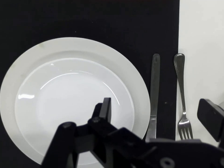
distance the small white plate at column 69, row 93 to the spot at column 125, row 109 = 10 centimetres.
the small white plate at column 69, row 93 depth from viewpoint = 29 centimetres.
camera depth of the knife at column 155, row 86 = 29 centimetres.
the larger plate at column 73, row 44 to the knife at column 155, row 86 straight line = 15 centimetres.
depth to the black mat at column 165, row 35 = 27 centimetres.
estimated depth of the fork at column 180, row 77 = 29 centimetres.
the spot at column 84, row 109 distance from viewpoint = 30 centimetres.
distance from camera to the larger plate at column 73, row 44 = 26 centimetres.
